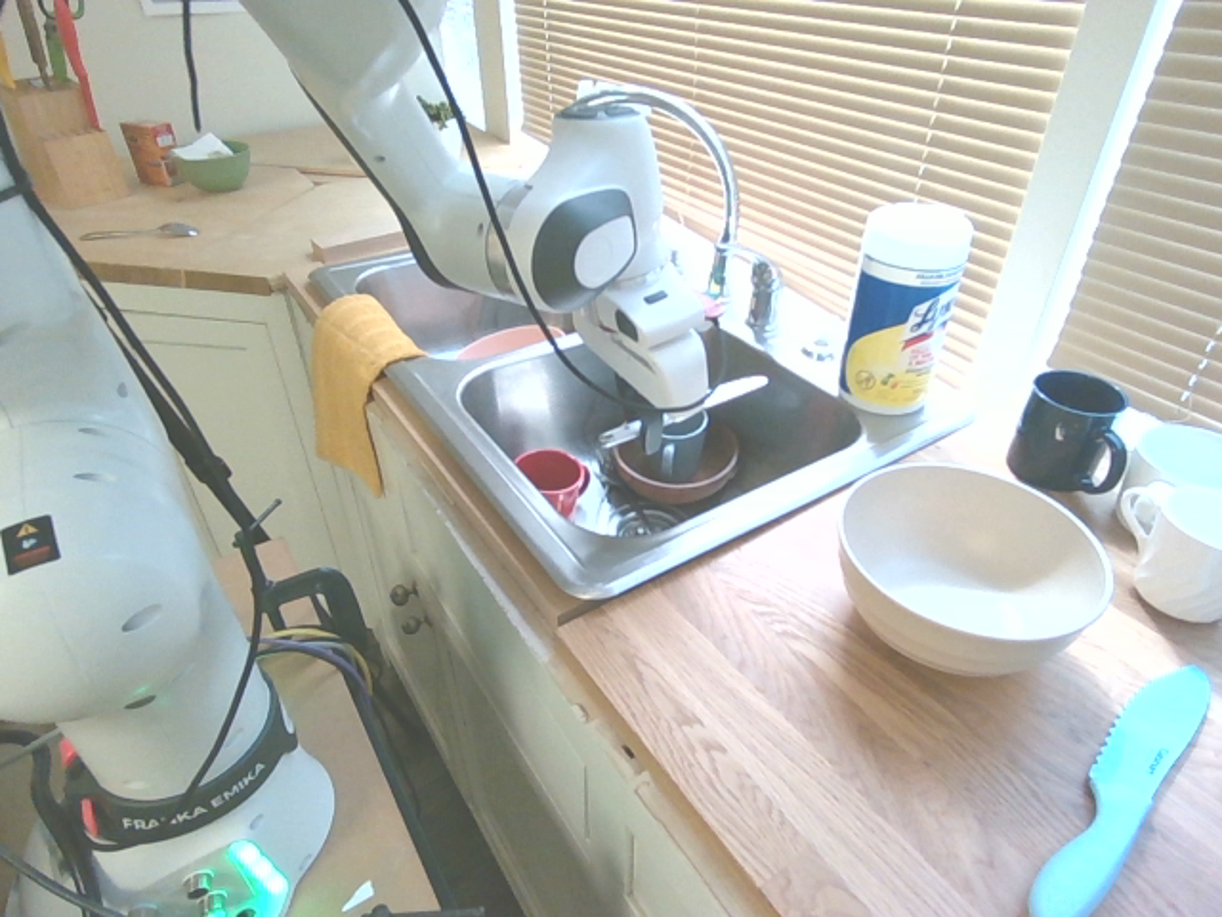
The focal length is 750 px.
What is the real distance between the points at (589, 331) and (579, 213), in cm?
23.9
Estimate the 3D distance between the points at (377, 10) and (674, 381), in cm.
35.8
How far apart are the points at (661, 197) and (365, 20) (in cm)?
29.7
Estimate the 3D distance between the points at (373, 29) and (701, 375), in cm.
37.0
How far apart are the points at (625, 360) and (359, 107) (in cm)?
32.8
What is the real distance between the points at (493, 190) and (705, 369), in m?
0.23
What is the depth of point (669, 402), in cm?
65.6
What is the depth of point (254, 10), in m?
0.37
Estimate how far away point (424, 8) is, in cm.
38.4
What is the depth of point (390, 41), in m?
0.38
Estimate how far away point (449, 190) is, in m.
0.58
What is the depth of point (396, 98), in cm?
50.9
